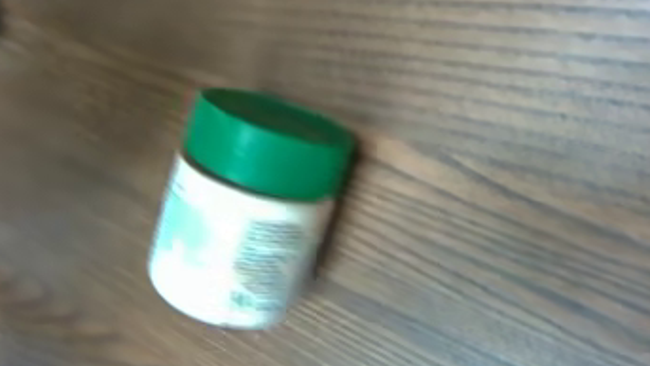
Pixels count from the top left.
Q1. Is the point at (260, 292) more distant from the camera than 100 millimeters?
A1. yes

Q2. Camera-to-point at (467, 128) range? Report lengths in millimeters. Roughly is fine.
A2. 248 millimeters

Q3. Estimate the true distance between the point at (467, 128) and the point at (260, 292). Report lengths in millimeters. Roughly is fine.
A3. 105 millimeters

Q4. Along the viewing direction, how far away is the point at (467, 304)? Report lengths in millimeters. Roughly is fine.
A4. 255 millimeters

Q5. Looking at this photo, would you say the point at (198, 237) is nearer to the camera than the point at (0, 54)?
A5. yes

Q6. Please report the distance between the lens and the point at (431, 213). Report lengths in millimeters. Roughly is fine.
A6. 259 millimeters

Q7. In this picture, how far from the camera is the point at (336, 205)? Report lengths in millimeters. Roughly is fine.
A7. 280 millimeters

